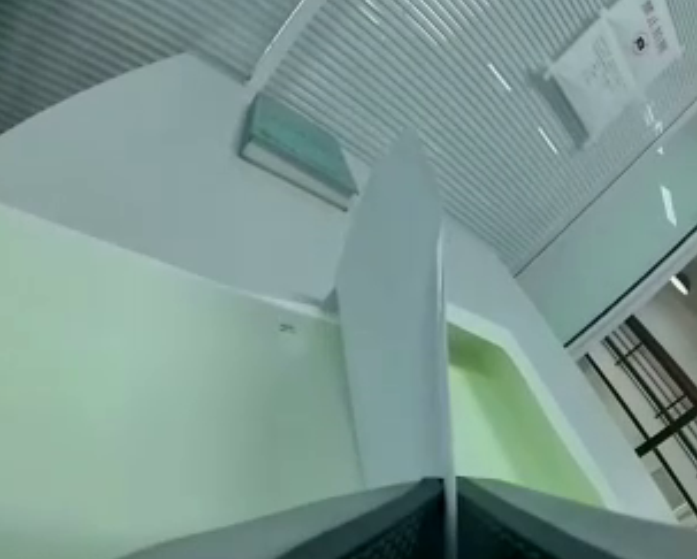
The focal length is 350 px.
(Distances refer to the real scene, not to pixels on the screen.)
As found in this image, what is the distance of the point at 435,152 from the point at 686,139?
1.20 m

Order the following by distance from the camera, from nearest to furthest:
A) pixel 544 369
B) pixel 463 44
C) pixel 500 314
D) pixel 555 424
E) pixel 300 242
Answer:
1. pixel 555 424
2. pixel 300 242
3. pixel 544 369
4. pixel 500 314
5. pixel 463 44

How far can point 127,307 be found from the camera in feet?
0.67

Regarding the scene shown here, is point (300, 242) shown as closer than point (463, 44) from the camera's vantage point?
Yes

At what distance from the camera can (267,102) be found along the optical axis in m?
0.58

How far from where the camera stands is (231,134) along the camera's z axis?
49.9 centimetres

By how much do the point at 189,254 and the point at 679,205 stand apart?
2.04m

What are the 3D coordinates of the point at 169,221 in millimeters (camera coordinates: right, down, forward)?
(-148, -47, 287)

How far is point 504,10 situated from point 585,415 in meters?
0.95

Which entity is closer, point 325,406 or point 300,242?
point 325,406

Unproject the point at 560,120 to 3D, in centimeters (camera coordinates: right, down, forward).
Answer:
(61.7, -51.0, 88.9)

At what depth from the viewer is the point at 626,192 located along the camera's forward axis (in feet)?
3.60

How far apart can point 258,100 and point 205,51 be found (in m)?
0.29

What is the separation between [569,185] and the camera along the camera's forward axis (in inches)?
41.23

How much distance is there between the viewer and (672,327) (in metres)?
3.67

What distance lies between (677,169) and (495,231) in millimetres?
1002

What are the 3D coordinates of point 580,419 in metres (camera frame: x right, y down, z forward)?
(0.386, 0.243, 0.473)

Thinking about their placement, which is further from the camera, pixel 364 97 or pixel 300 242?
pixel 364 97

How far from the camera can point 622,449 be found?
1.561 ft

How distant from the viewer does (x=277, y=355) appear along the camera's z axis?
244 millimetres

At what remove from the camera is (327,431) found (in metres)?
0.22

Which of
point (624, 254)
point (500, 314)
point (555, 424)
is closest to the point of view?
point (555, 424)

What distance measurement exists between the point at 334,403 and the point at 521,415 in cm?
19.5
